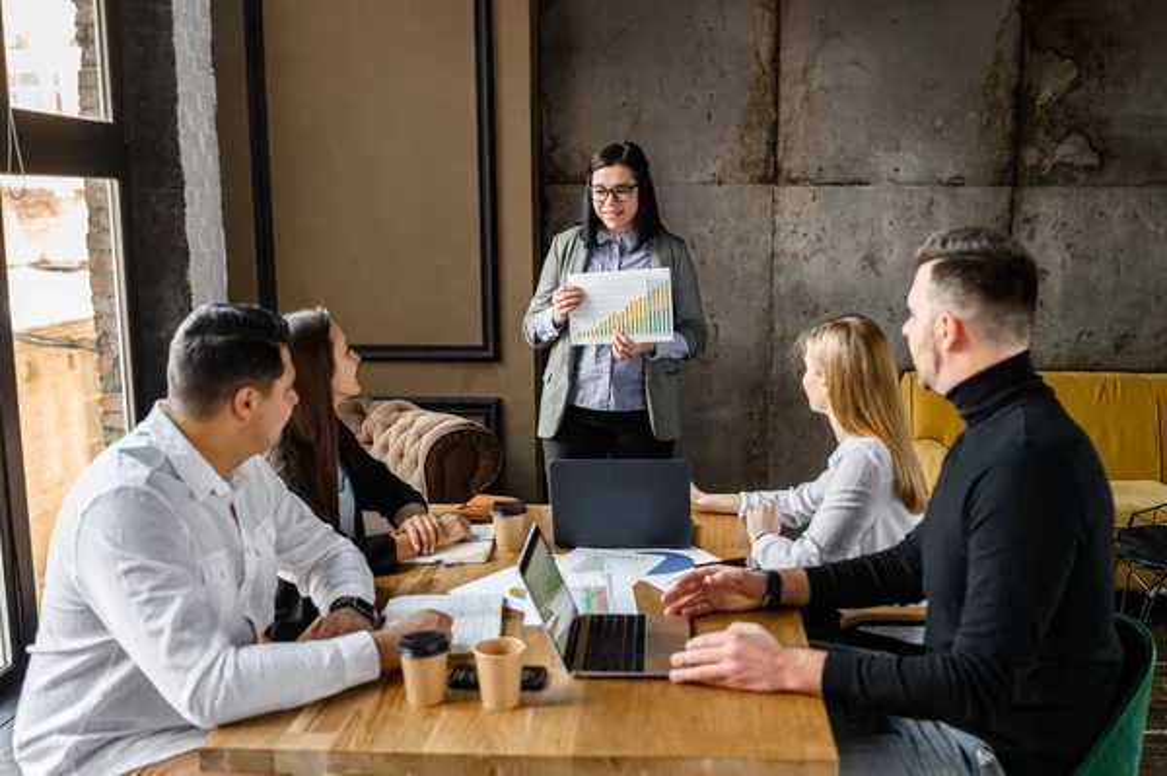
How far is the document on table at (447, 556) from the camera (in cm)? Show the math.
Edge pixels: (401, 562), (491, 553)
Real size ≈ 19.5 cm
Size in the image = sqrt((491 - 401)^2 + (562 - 553)^2) = 90 px
Focal length ≈ 1110 px
Distance = focal length * real size / size in the image = 1110 * 19.5 / 90 = 240.5 cm
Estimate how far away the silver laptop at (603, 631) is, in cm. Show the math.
Edge pixels: (522, 548), (682, 649)
Real size ≈ 31.9 cm
Size in the image = sqrt((682 - 522)^2 + (649 - 548)^2) = 189 px
Distance = focal length * real size / size in the image = 1110 * 31.9 / 189 = 187.3 cm
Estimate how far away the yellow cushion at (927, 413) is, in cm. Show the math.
Edge pixels: (901, 378), (961, 430)
Real size ≈ 32.9 cm
Size in the image = sqrt((961 - 901)^2 + (430 - 378)^2) = 79 px
Distance = focal length * real size / size in the image = 1110 * 32.9 / 79 = 462.3 cm
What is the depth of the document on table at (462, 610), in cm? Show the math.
Edge pixels: (384, 623), (502, 623)
Real size ≈ 21.8 cm
Size in the image = 502 - 384 = 118 px
Distance = focal length * real size / size in the image = 1110 * 21.8 / 118 = 205.1 cm
